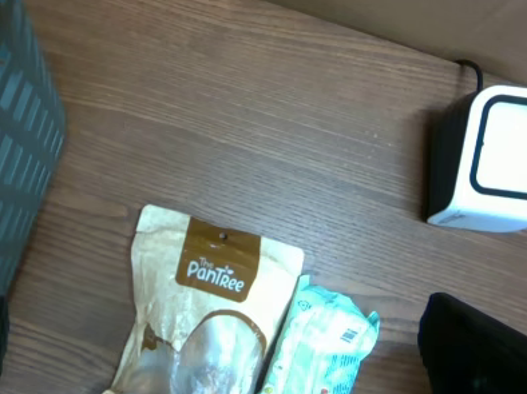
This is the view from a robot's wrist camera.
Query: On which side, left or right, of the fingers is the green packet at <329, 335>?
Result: right
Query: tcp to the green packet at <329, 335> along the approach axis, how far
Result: 198 millimeters
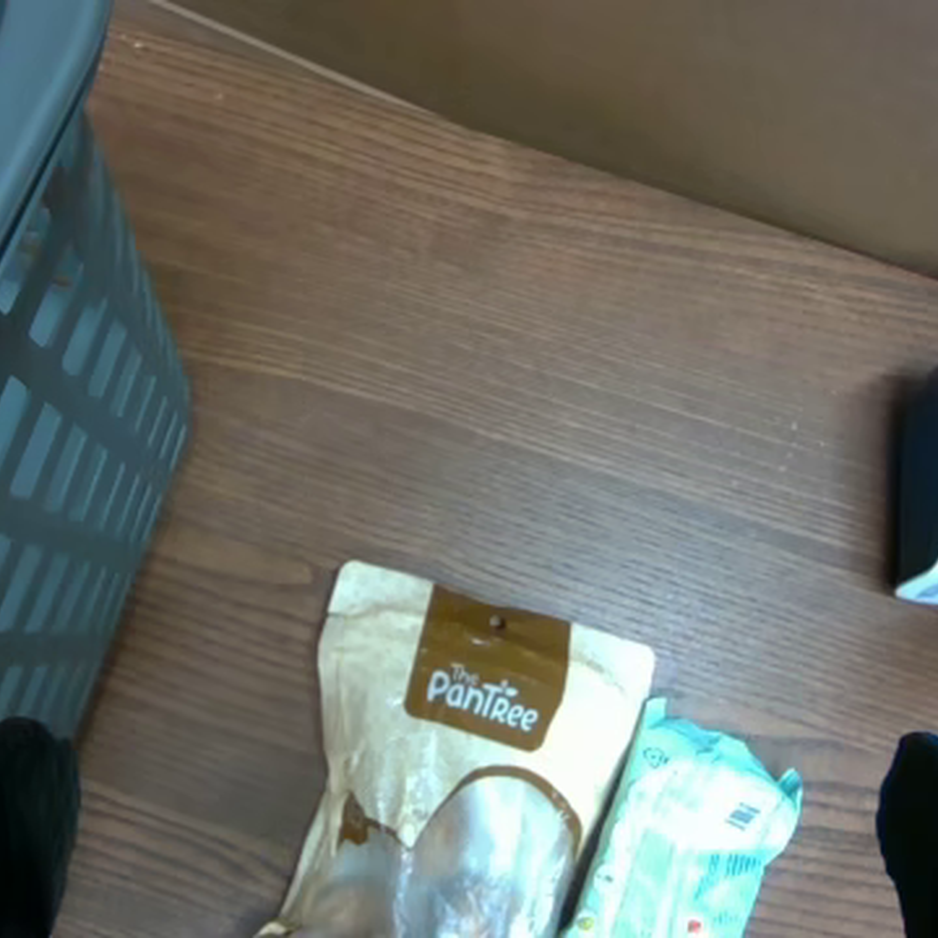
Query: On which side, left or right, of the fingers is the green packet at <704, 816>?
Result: right
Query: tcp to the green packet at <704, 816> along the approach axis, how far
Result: 198 millimeters
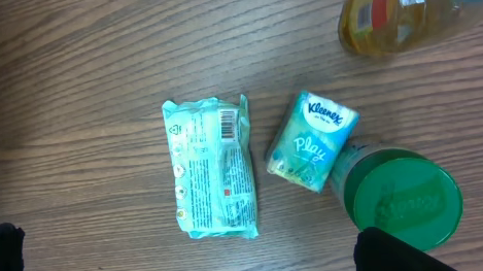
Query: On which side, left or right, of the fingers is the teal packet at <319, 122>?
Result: right
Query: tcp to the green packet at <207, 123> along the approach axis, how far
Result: 193 millimeters
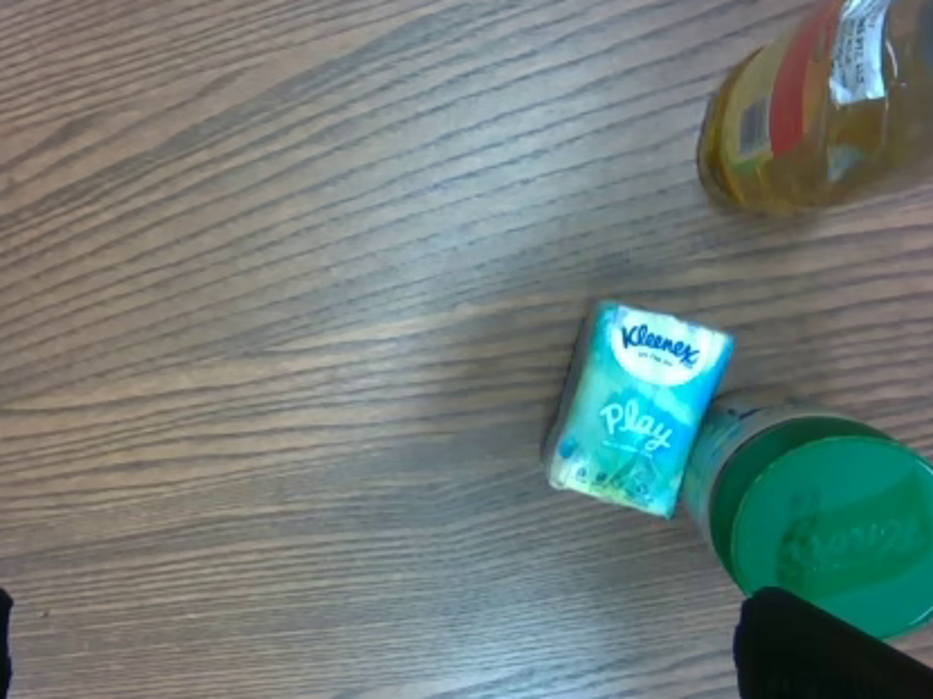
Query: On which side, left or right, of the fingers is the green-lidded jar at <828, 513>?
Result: right
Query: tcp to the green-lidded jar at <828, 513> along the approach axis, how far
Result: 105 millimeters
